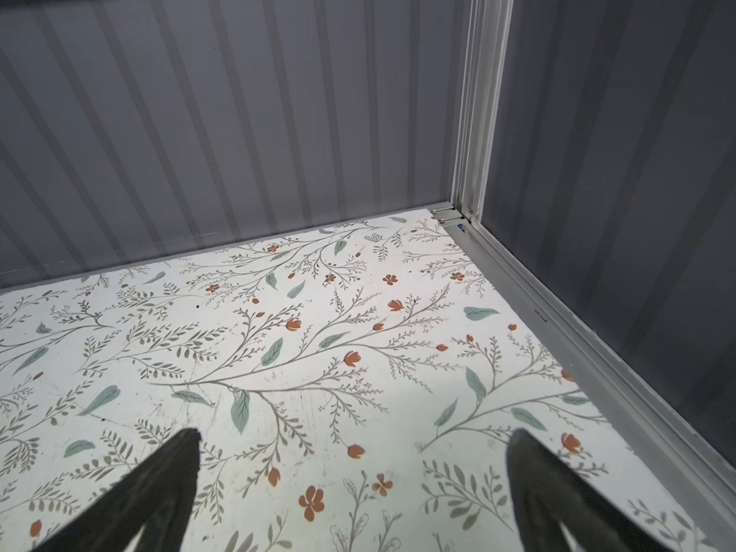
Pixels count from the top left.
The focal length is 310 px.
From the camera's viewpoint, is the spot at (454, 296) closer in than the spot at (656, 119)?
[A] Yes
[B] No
[B] No
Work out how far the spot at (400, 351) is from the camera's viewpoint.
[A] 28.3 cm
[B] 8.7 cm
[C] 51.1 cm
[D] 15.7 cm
[A] 28.3 cm
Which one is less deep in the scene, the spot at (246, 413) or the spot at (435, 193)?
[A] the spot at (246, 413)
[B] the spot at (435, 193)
[A] the spot at (246, 413)
